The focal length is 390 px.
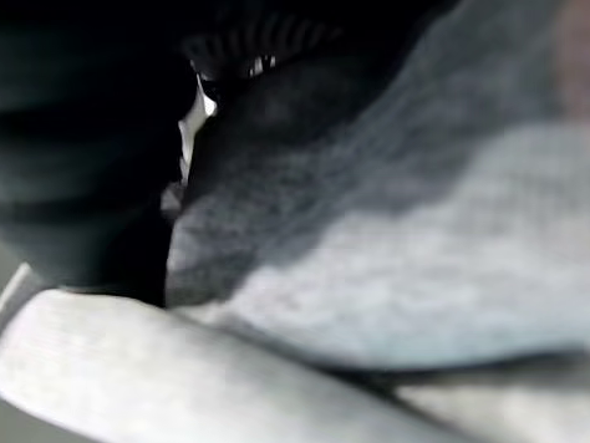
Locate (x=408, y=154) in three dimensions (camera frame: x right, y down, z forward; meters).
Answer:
(0.020, -0.011, 0.073)

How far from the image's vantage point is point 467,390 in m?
0.06

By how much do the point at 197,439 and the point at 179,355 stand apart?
0.047ft

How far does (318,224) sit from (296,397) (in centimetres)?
3.0

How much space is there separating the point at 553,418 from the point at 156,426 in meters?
0.06

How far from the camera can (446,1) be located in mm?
82

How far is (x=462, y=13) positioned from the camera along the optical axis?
0.07 m

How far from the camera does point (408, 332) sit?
0.214 ft

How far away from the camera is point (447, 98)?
7.0 centimetres

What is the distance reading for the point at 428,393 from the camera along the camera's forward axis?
0.214 feet

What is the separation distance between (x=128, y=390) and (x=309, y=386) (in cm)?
3.2

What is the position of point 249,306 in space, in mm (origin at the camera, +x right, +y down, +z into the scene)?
(-8, 16, 70)

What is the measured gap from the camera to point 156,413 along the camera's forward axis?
6.4 centimetres

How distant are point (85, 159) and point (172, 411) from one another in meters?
0.04

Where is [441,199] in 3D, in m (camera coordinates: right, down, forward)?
(0.023, -0.003, 0.067)

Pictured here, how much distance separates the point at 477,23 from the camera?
6.9cm

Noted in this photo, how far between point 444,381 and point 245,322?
34mm

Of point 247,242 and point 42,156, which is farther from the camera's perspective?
point 247,242

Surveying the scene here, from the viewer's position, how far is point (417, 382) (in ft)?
0.22
